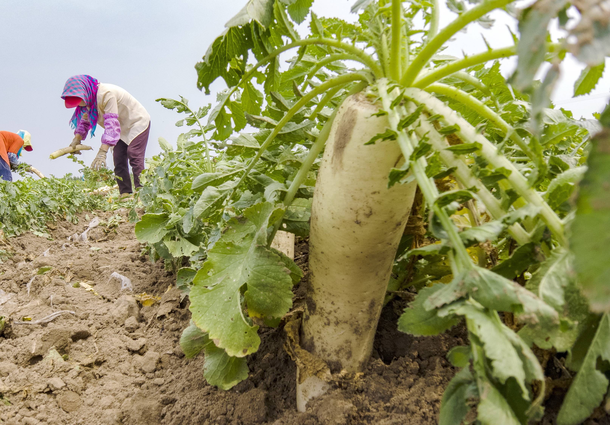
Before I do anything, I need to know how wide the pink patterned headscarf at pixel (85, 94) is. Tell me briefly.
The pink patterned headscarf at pixel (85, 94): about 34 centimeters.

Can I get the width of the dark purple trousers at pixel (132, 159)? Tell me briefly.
Close to 32 centimeters.

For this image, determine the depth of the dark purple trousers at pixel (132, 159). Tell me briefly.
Close to 420 centimeters.

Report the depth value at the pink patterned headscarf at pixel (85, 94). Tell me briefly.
396 centimeters from the camera.

